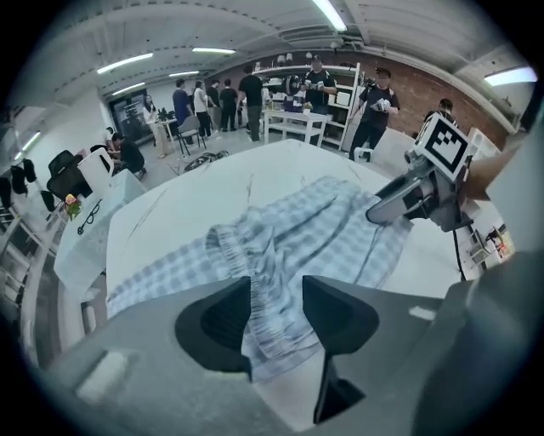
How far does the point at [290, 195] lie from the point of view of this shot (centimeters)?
24.0 centimeters.
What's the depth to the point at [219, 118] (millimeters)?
3177 millimeters.
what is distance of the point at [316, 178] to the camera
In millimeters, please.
300 millimeters.
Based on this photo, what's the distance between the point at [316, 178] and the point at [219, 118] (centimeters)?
436.4 centimeters.
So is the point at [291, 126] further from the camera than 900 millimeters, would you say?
Yes.
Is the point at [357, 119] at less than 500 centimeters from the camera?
Yes.
